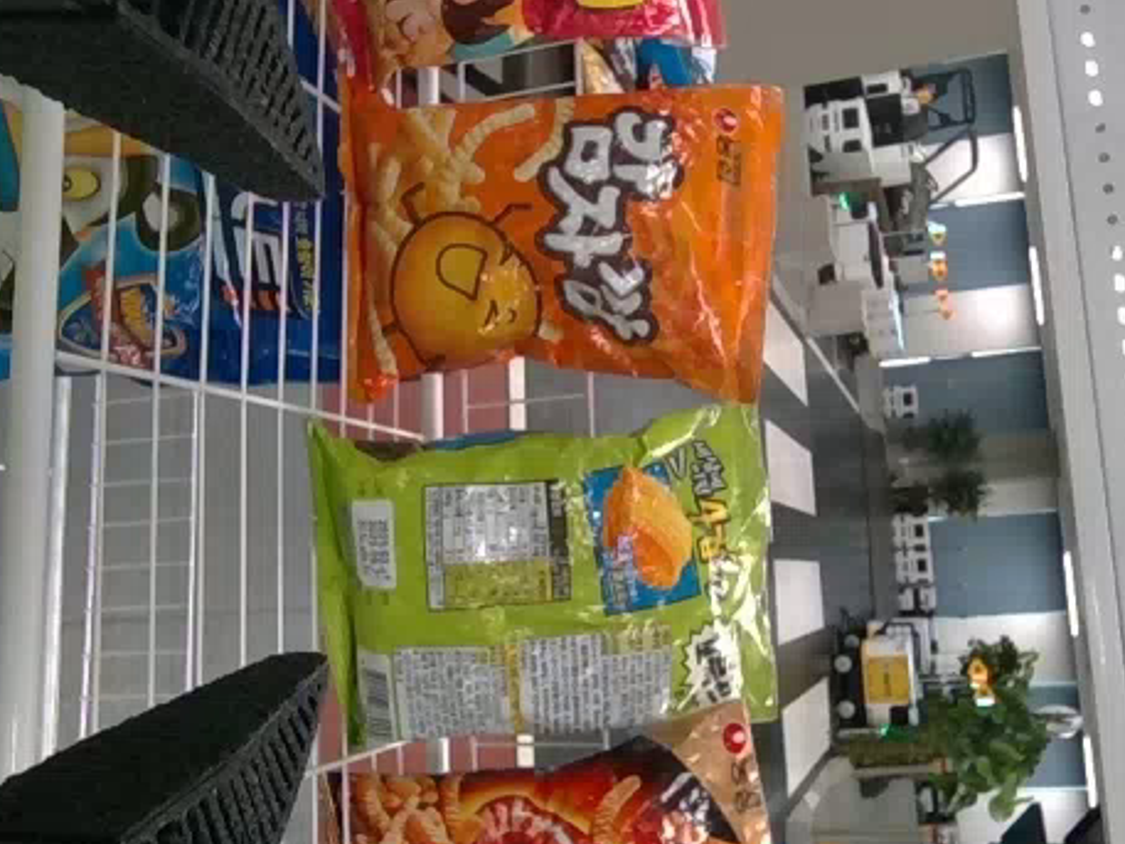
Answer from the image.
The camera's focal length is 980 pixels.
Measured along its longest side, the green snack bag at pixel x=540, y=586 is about 21.1 centimetres.
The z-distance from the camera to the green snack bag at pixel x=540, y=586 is 44.6 centimetres.
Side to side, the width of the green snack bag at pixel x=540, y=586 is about 14.0 centimetres.
